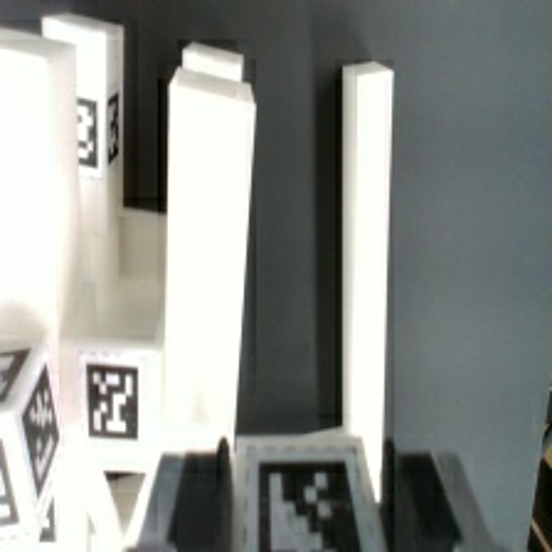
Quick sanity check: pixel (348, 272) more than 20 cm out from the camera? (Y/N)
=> Y.
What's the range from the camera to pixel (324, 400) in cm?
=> 29.4 cm.
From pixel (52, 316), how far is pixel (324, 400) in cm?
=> 19.1 cm.
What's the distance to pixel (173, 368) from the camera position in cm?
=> 16.7 cm.
